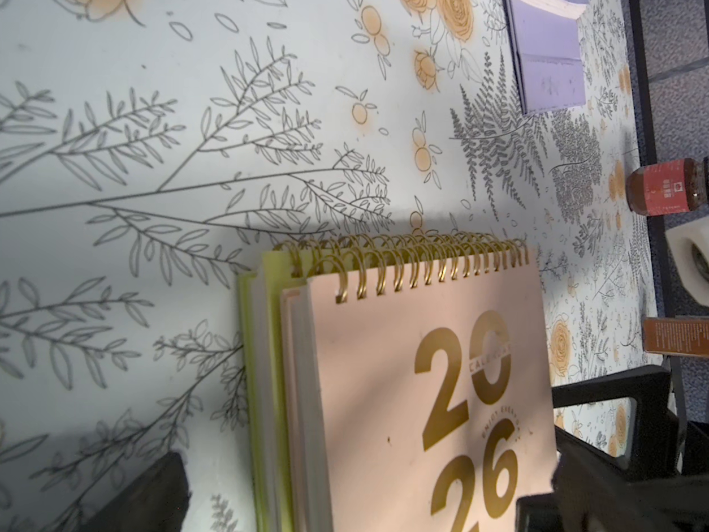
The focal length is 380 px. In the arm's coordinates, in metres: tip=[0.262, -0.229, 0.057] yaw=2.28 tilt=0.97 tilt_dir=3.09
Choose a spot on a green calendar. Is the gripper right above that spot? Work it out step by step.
Green calendar: at (251, 385)
Spot straight below the gripper: (345, 457)
Gap right in the picture ≈ -0.013 m
Gap up in the picture ≈ 0.016 m
Picture right, in the arm's axes = (cos(yaw), sin(yaw)) = (cos(2.28), sin(2.28)) = (-0.651, 0.759)
Picture up, in the arm's axes = (-sin(yaw), cos(yaw)) = (-0.759, -0.651)
Move = gap right × picture right + gap up × picture up = -0.013 × (-0.651, 0.759) + 0.016 × (-0.759, -0.651) = (-0.004, -0.020) m
New position = tip + move = (0.262, -0.229) + (-0.004, -0.020) = (0.258, -0.249) m
Length of the move = √((-0.004)² + (-0.020)²) = 0.02040 m
Lined up (within 0.02 m)? 0.02040 ≥ 0.02, so no
